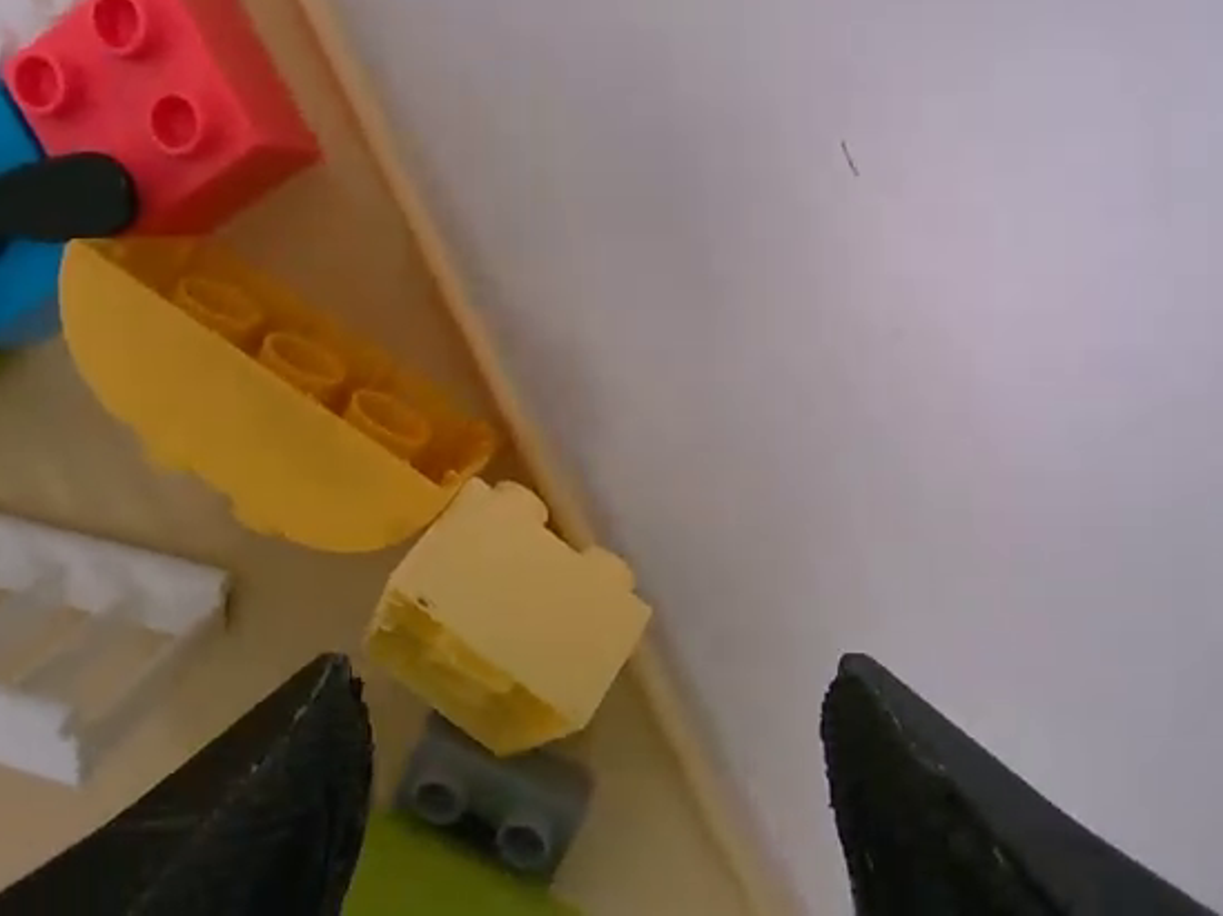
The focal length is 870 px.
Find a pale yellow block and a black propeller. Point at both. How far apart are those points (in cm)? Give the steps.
Pale yellow block: pixel (517, 616), depth ≈ 11.8 cm
Black propeller: pixel (21, 206), depth ≈ 12.7 cm
Offset across the image ≈ 9.4 cm
Depth offset = 12.7 − 11.8 = 0.9 cm
Straight-line distance = √(offset across the image² + depth offset²) = √(9.4² + 0.9²) = 9.4 cm
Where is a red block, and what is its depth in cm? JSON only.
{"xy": [168, 94], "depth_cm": 12.3}
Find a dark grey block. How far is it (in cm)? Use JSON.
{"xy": [493, 794], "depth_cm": 14.2}
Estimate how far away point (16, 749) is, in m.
0.129
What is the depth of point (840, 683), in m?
0.091
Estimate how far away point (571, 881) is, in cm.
16.4
